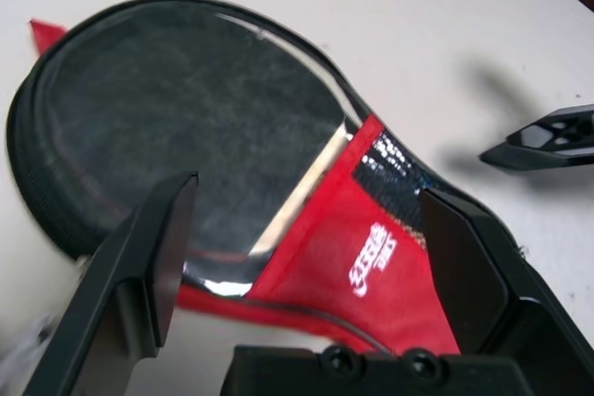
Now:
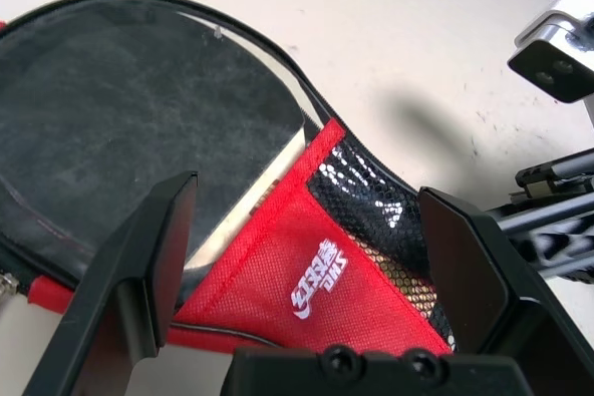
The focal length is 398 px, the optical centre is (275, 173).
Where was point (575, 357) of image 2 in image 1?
on the gripper
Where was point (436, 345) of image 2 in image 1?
hidden
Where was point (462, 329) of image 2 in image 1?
on the gripper
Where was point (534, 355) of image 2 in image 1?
on the gripper
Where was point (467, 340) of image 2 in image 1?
on the gripper
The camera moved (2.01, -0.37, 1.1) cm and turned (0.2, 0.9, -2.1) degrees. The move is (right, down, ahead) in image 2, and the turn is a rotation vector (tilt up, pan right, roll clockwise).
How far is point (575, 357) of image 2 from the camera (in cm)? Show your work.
In image 1: it moves with the camera, so can't triangulate
Estimated depth ≈ 6.9 cm
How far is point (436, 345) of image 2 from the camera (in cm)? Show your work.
In image 1: hidden, so can't triangulate
Estimated depth ≈ 17.9 cm
